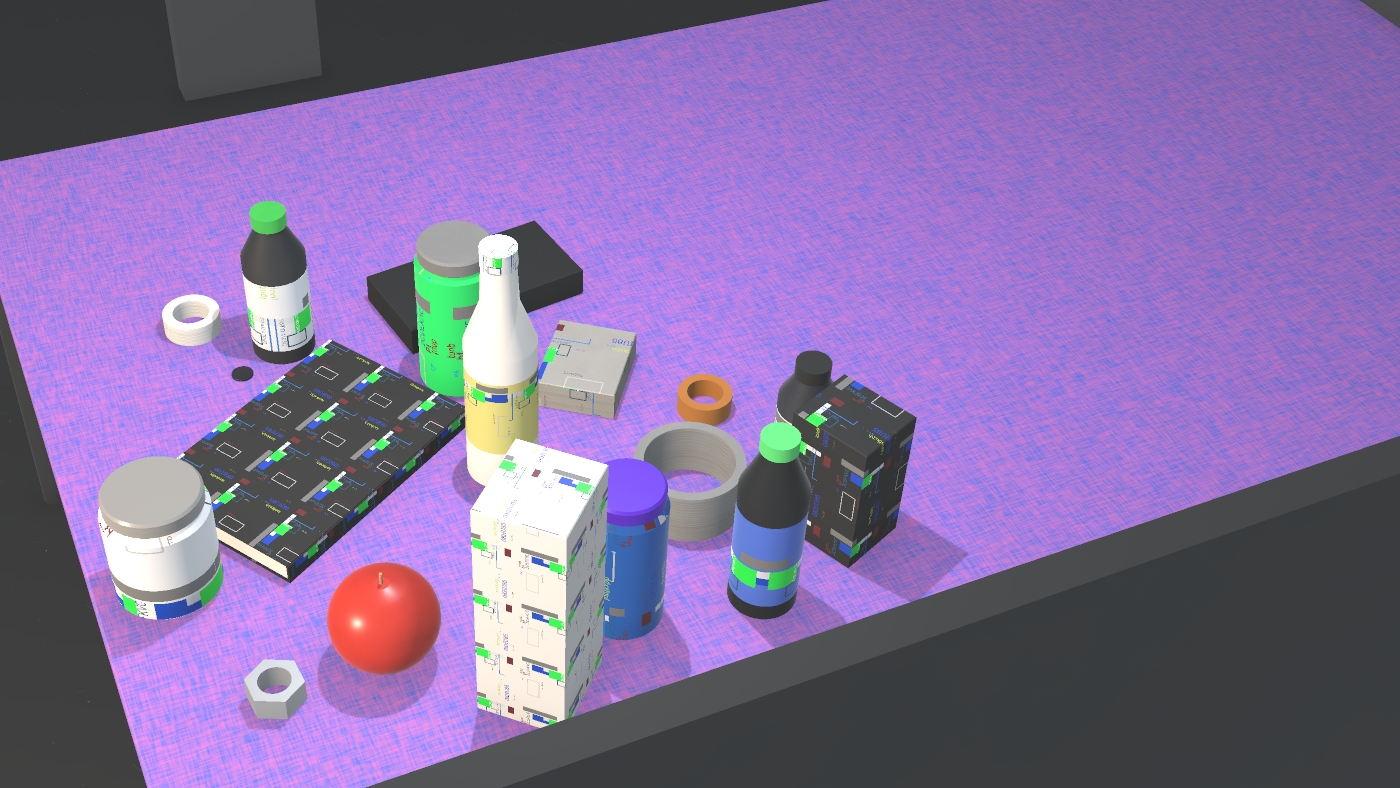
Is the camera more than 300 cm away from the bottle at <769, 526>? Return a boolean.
false
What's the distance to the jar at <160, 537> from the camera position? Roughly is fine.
130 cm
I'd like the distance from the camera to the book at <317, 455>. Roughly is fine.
147 cm
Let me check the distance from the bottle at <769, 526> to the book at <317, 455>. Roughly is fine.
40 cm
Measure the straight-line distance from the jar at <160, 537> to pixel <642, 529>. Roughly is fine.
35 cm
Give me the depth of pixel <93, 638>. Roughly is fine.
218 cm
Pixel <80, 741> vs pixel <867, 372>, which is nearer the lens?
pixel <867, 372>
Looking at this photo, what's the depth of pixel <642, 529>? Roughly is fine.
129 cm
